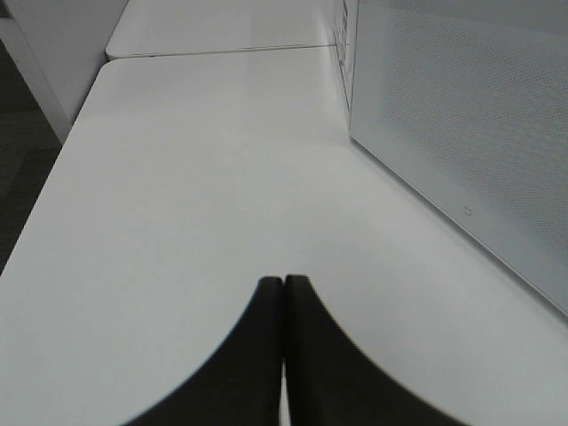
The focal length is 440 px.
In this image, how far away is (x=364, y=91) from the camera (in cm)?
48.0

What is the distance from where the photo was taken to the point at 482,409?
33.2 centimetres

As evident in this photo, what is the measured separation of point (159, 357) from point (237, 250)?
123 millimetres

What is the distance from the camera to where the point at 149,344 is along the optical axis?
1.260ft

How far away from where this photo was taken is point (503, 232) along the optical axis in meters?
0.385

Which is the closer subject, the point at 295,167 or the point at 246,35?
the point at 295,167

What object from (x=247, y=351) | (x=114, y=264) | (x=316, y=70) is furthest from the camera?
(x=316, y=70)

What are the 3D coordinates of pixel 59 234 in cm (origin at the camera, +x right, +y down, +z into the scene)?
(-24.1, 4.4, 47.7)

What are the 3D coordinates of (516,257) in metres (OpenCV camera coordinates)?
(0.205, 0.056, 0.387)

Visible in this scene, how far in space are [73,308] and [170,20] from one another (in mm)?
580

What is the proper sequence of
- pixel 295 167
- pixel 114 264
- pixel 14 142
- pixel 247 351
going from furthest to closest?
pixel 14 142
pixel 295 167
pixel 114 264
pixel 247 351

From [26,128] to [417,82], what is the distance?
206.2 centimetres

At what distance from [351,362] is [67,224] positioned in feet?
1.575

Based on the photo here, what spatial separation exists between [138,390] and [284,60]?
0.510m

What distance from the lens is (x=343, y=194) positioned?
1.607 ft

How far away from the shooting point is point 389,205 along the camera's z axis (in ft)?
1.560

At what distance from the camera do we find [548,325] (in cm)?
37.4

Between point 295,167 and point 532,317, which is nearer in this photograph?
point 532,317

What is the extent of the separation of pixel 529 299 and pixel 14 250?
50.6 centimetres

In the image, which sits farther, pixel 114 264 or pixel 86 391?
pixel 114 264

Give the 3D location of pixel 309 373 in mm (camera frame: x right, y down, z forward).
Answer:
(4, 30, 73)

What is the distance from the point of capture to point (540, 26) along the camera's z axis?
27.9cm

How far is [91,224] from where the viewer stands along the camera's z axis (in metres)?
0.484
